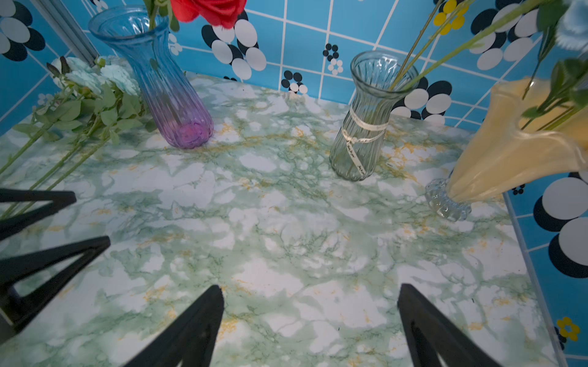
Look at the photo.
- How far forward of the tool tip is the yellow vase at (509, 153), along the tool axis?
[a] 85 centimetres [b] 181 centimetres [c] 40 centimetres [d] 19 centimetres
- [d] 19 centimetres
- If I wanted my jaws lined up with the yellow vase at (509, 153), how far would I slide sideways?
[a] 26 centimetres to the right [b] 26 centimetres to the left
- [a] 26 centimetres to the right
